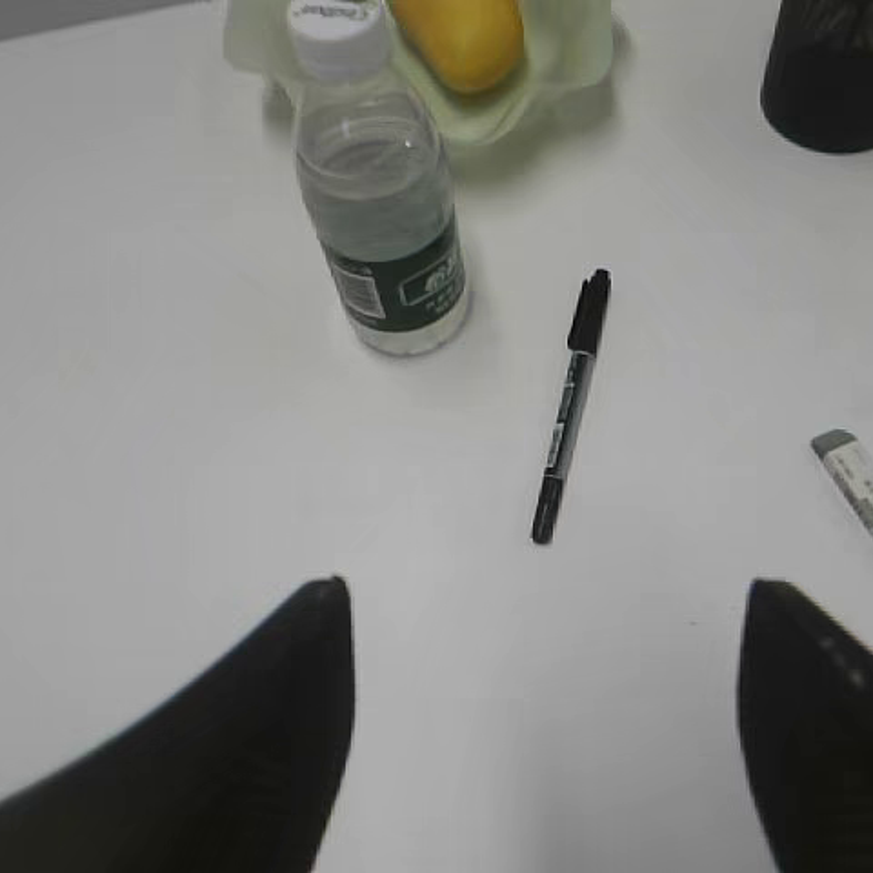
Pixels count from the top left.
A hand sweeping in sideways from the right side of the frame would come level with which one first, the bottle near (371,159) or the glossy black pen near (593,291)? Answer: the glossy black pen
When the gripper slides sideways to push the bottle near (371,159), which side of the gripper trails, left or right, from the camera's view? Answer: right
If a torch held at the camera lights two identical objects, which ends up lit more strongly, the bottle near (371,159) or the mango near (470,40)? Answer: the bottle
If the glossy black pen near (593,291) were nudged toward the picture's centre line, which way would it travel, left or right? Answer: left
